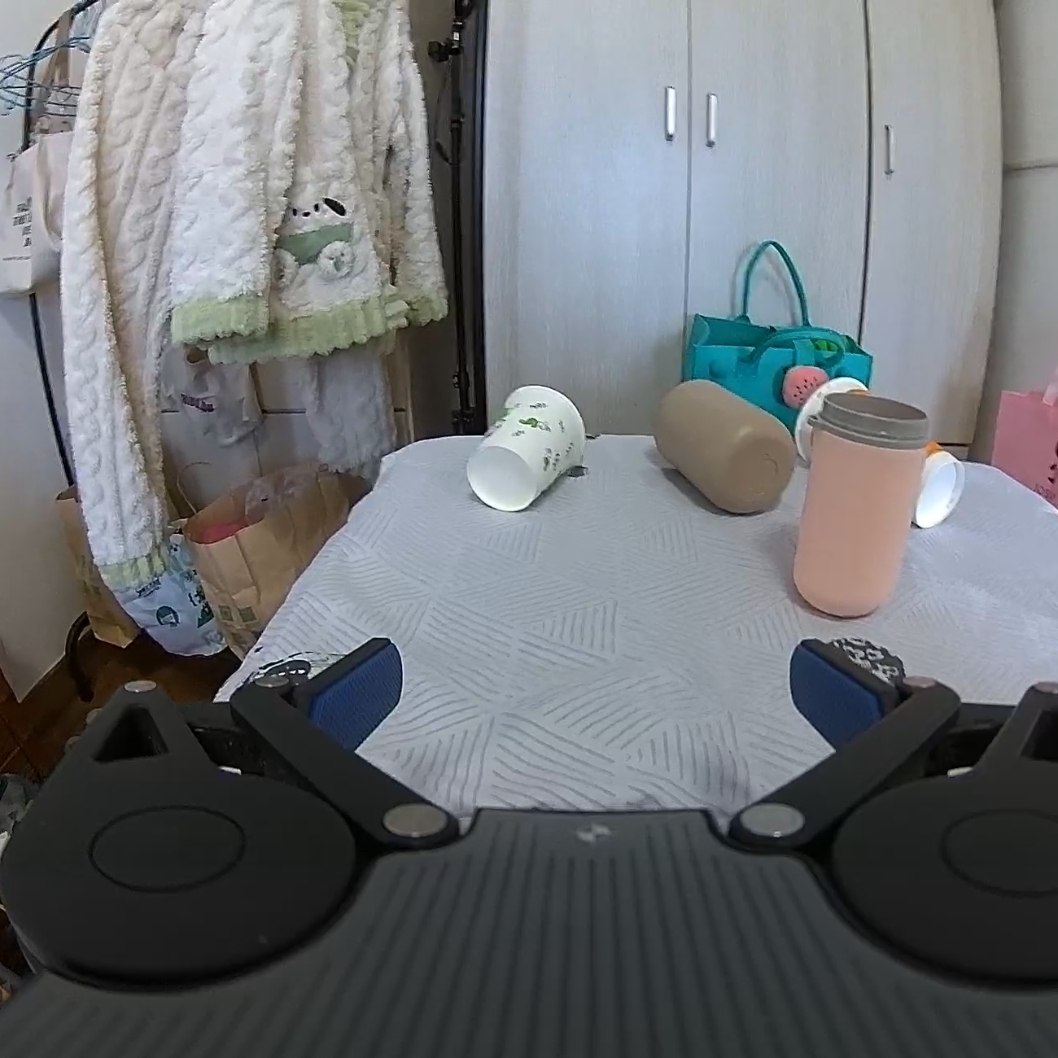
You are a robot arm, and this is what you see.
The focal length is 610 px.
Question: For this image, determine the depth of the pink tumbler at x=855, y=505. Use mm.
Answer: 277 mm.

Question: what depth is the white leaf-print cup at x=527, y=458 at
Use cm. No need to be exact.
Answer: 39 cm.

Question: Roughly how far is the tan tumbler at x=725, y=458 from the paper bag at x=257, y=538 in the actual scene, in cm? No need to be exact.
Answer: 80 cm.

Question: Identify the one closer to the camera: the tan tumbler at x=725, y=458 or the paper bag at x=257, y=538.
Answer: The tan tumbler.

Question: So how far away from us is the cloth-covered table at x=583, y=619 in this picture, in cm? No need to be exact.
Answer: 30 cm.

